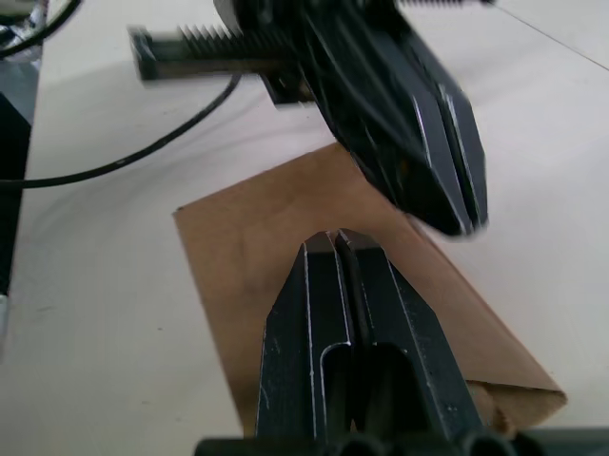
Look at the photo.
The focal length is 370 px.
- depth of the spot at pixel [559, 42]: 25.9 cm
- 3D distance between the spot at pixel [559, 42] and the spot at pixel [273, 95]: 24.7 cm
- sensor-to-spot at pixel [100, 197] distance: 21.8 cm
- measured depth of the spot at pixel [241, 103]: 25.1 cm
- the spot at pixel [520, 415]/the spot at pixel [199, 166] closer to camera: the spot at pixel [520, 415]
